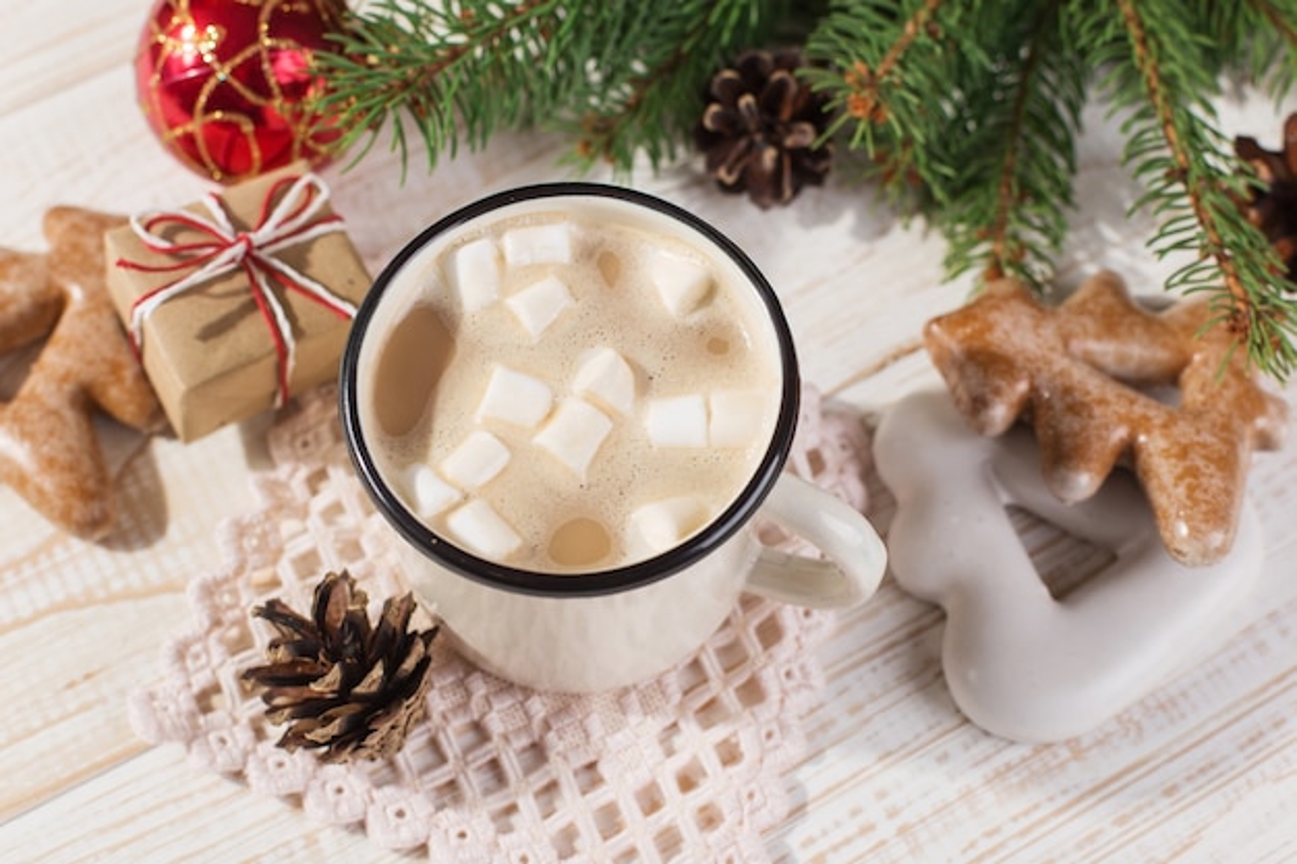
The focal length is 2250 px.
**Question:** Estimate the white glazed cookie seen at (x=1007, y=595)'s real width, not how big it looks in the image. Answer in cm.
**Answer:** 7.6 cm

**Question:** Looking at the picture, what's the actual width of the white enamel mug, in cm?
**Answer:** 8.6 cm

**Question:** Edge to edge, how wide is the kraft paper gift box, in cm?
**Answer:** 5.0 cm

